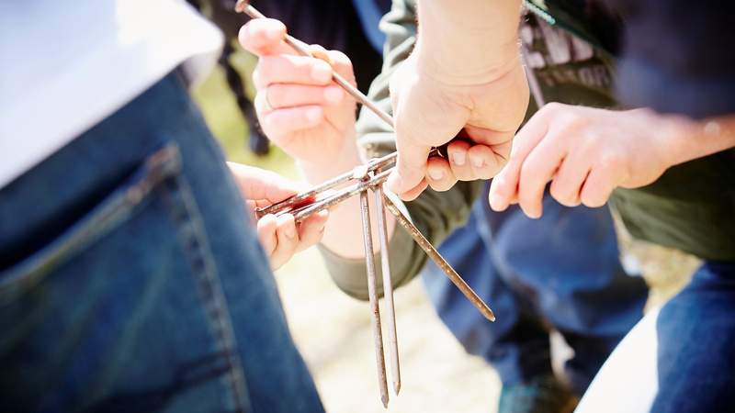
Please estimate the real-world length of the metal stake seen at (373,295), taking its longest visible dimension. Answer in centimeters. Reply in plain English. around 17.0cm
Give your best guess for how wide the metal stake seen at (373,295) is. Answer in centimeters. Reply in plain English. Best guess: 0.7cm.
